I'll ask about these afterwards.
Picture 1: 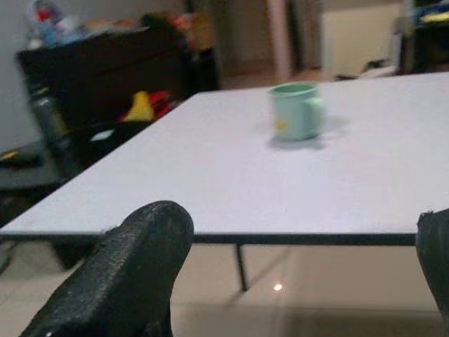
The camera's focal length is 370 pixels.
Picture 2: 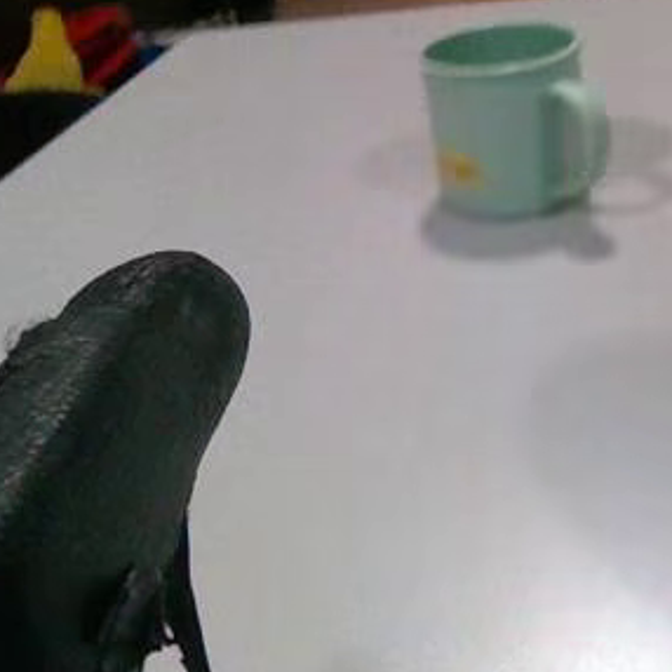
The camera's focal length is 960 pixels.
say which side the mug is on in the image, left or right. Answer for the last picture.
Right.
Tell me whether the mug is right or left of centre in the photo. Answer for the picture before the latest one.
Right.
